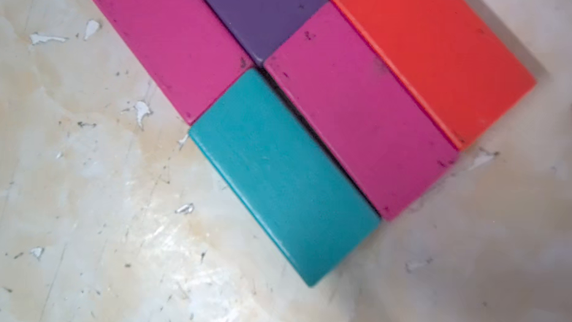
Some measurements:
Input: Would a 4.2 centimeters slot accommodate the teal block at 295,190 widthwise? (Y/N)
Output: Y.
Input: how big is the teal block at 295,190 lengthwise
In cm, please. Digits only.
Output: 6.0
